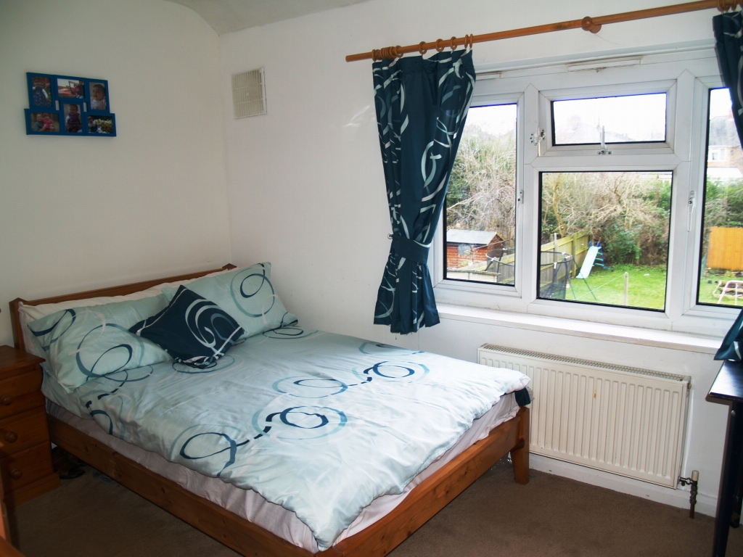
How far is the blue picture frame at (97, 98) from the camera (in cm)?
310.7
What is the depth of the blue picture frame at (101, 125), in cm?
314.1
